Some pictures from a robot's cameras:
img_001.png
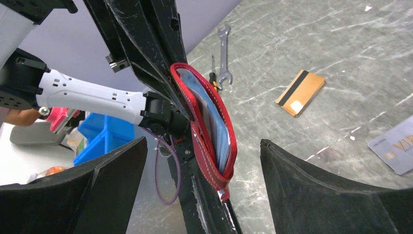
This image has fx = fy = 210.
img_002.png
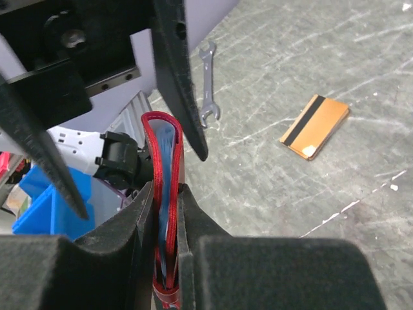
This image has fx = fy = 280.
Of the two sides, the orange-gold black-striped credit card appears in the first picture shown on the right.
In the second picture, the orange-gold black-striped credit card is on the right.
